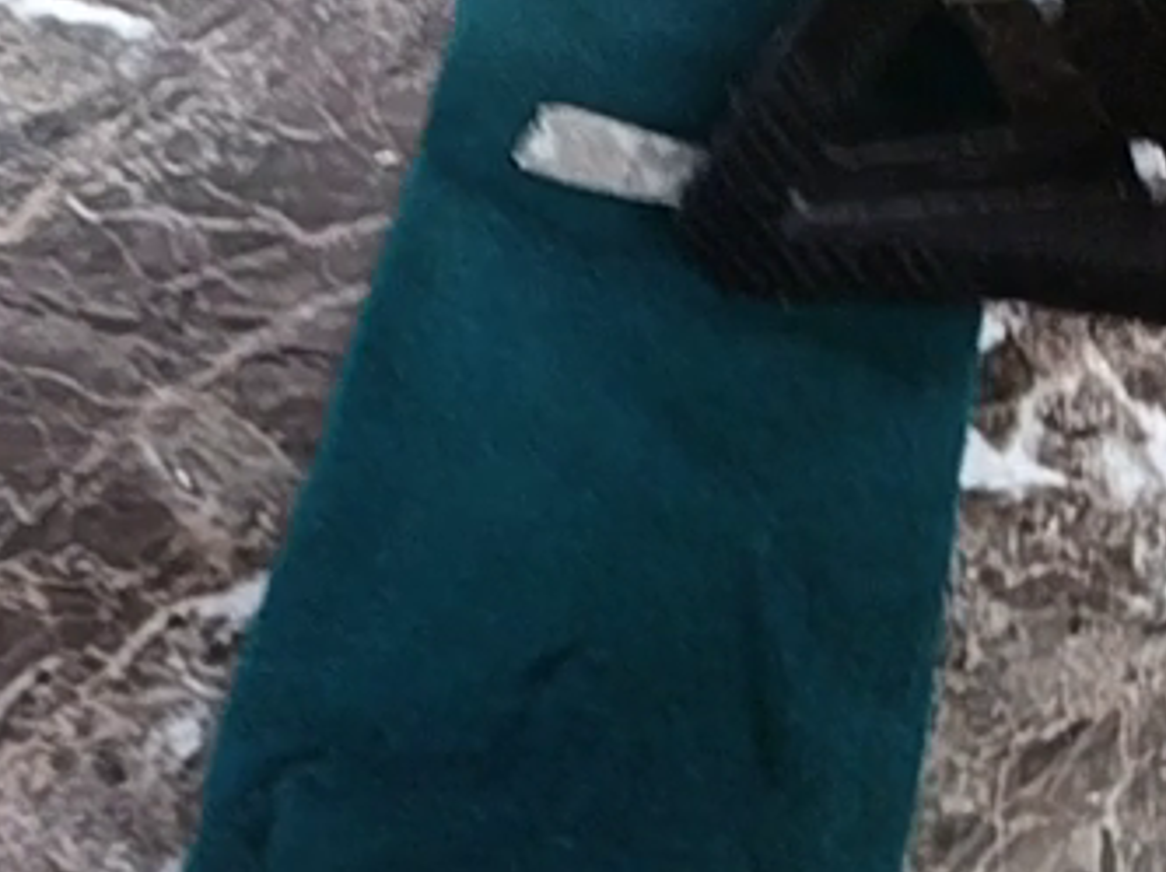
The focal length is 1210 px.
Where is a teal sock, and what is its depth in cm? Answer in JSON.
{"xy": [547, 852], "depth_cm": 12.9}
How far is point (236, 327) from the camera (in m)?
0.152
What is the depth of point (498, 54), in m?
0.152
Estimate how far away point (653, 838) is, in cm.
13.1
